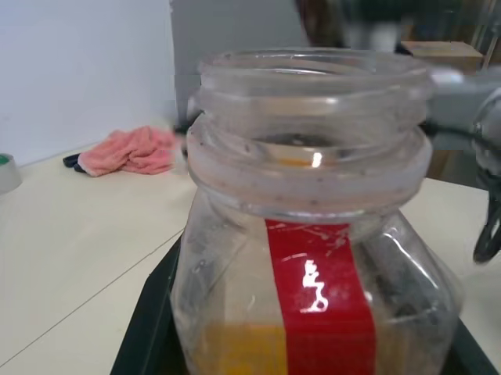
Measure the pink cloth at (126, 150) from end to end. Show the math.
Physical size ≈ 16.2 cm
Opposite edges: (84, 152), (173, 149)
Size in pixels = √((173 − 84)² + (152 − 149)²) = 89 px
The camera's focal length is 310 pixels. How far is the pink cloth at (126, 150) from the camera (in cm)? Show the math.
Depth = focal length × physical size / size in pixels = 310 × 16.2 / 89 = 56.4 cm
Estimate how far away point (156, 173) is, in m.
0.570
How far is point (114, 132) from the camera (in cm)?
62.6
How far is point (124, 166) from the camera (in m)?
0.574
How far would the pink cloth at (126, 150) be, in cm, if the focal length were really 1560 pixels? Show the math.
Depth = focal length × physical size / size in pixels = 1560 × 16.2 / 89 = 284.0 cm
